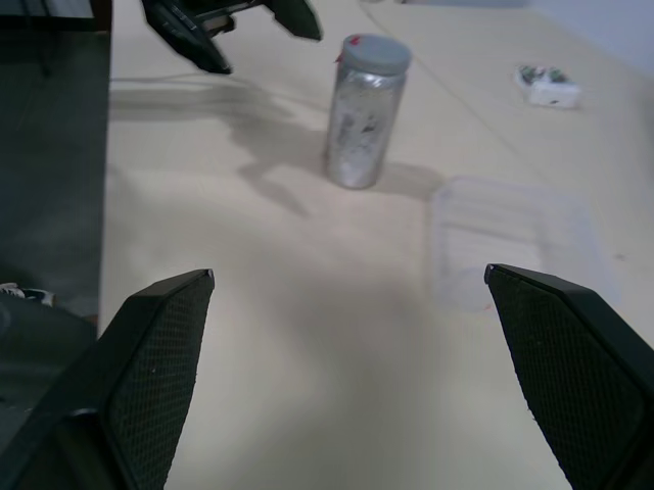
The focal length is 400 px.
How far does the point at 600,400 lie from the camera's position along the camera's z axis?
0.063 meters

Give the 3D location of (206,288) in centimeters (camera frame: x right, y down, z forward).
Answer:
(-2.8, 1.1, 10.1)

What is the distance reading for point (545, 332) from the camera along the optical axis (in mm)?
78

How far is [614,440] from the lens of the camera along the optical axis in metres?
0.060

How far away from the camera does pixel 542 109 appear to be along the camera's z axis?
1.812ft

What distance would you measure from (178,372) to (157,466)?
1.6cm

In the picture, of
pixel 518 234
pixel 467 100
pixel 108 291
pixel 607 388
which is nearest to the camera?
pixel 607 388

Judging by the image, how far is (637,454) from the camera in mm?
57

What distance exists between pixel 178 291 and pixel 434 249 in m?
0.283

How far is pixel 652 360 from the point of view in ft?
0.198

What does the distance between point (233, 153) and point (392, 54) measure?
0.595 feet

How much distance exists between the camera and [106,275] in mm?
286

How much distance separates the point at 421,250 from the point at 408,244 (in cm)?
1.2

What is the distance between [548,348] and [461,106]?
51.2 centimetres

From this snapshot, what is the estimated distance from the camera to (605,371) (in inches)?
2.45

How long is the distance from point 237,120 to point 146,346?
406 millimetres

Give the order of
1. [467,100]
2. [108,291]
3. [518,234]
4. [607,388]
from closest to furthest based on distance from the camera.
[607,388] < [108,291] < [518,234] < [467,100]

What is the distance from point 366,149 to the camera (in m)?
0.337

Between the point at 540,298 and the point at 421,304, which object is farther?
the point at 421,304

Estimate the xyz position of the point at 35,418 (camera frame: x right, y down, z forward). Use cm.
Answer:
(-3.8, 2.4, 5.4)

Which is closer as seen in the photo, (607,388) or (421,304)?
(607,388)

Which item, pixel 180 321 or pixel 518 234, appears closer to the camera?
pixel 180 321

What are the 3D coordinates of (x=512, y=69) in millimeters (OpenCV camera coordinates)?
(304, -275, 633)
